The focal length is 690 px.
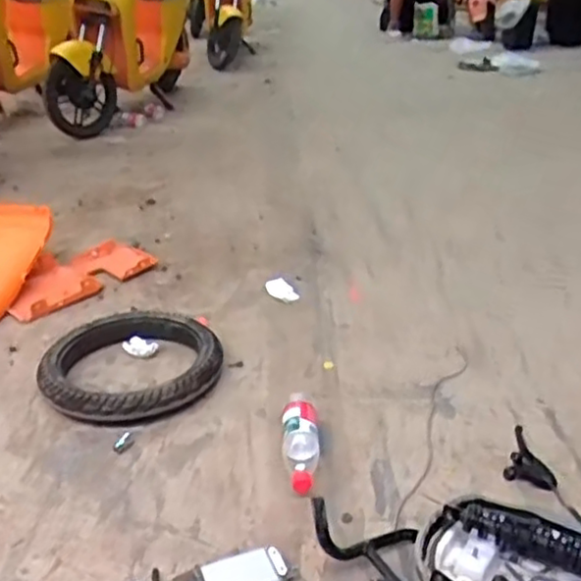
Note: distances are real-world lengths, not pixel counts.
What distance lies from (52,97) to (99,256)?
1108 mm

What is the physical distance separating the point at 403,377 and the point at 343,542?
1.489ft

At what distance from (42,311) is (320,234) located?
0.799 m

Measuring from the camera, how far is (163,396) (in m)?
1.311

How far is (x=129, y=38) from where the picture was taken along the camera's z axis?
263.7 cm

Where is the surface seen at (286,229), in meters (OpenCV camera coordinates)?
(-0.013, -0.185, 2.083)

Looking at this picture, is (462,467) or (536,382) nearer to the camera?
(462,467)

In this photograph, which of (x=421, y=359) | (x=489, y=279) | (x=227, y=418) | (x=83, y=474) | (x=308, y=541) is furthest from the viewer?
(x=489, y=279)

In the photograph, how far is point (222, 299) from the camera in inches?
67.57

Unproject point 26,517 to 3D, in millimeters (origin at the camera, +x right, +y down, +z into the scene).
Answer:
(-430, 369, 1116)

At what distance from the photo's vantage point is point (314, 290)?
5.793 feet

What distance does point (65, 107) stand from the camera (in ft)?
8.741

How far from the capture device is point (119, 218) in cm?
217.5

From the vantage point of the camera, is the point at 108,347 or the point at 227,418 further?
the point at 108,347

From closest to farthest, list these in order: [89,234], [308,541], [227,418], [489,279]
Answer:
[308,541] → [227,418] → [489,279] → [89,234]

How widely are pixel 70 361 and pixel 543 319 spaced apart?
1.057 metres

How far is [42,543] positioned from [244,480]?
34.1cm

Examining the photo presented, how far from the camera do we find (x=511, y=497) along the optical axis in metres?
1.129

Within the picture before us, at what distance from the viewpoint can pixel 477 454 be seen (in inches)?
48.80

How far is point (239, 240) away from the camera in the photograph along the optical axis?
2.015 metres

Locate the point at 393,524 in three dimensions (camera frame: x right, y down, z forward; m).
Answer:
(0.167, 0.381, 1.120)

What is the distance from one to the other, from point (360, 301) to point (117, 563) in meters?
0.877

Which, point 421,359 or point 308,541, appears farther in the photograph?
point 421,359
